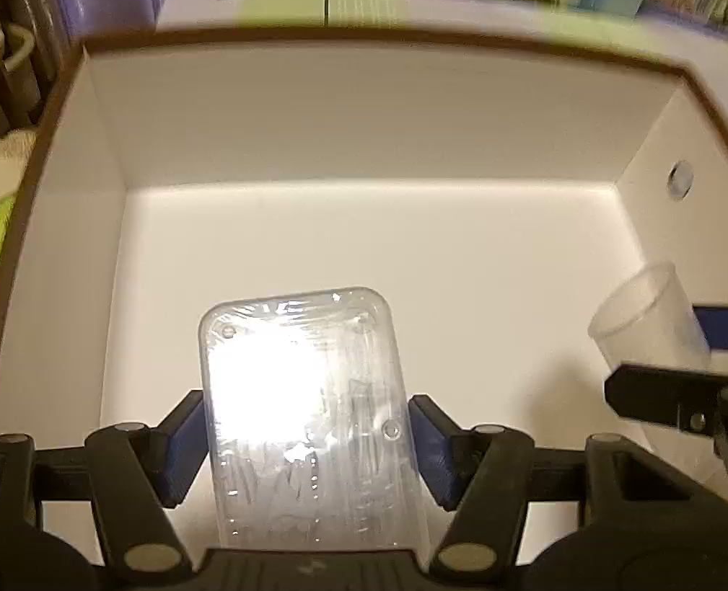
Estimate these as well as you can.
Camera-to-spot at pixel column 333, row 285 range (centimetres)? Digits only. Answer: 29.1
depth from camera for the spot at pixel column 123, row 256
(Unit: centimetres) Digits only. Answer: 28.1
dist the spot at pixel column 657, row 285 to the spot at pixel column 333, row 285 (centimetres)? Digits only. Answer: 17.1
